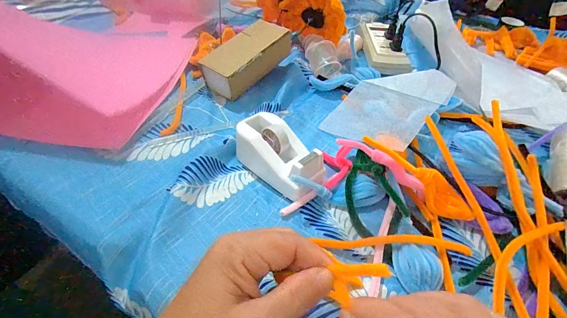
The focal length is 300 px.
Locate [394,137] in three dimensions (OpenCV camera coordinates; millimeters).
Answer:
(133, -26, 358)

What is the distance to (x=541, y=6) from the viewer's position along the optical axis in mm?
779

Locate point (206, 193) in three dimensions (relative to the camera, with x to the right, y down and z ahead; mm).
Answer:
(-78, 35, 306)

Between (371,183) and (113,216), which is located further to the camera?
(371,183)

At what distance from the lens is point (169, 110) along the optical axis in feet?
1.302

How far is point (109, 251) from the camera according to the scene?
26.7 cm

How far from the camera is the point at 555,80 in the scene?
48.7 centimetres

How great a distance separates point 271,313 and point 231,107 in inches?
12.22

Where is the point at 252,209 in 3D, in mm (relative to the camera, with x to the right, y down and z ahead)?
(-31, 50, 296)

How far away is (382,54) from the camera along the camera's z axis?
50.6 cm

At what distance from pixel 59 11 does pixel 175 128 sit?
18.35 inches

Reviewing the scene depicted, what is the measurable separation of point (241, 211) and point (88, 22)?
1.866ft

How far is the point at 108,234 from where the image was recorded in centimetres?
27.1

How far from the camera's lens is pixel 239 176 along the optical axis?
0.325 meters

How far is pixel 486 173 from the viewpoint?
0.310 meters

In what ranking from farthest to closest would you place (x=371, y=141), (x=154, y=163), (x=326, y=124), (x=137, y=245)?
(x=326, y=124) → (x=154, y=163) → (x=371, y=141) → (x=137, y=245)

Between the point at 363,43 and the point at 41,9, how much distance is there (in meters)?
0.627

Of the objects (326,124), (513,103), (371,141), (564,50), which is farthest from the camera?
(564,50)

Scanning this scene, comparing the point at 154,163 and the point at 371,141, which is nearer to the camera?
the point at 371,141

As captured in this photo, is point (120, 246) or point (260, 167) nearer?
point (120, 246)

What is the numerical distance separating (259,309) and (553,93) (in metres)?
0.559

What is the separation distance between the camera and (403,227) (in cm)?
28.2

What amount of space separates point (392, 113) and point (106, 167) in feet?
1.143
